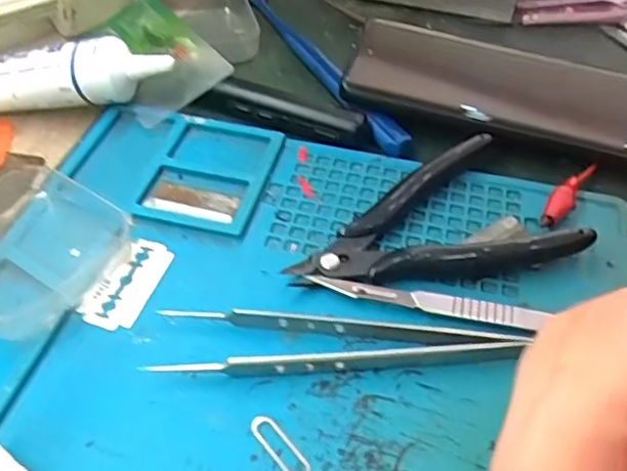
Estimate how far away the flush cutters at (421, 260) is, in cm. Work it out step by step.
Opposite edges: (283, 272), (596, 233)
Real size ~ 13.2 cm
Apparent size = sqrt((596 - 283)**2 + (272 - 233)**2) = 315 px
Focal length ~ 620 px
Depth = focal length * real size / apparent size = 620 * 13.2 / 315 = 26.0 cm
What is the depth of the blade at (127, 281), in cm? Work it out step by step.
Opposite edges: (156, 241), (99, 327)
Real size ~ 4.0 cm
Apparent size = sqrt((156 - 99)**2 + (327 - 241)**2) = 103 px
Depth = focal length * real size / apparent size = 620 * 4.0 / 103 = 24.1 cm
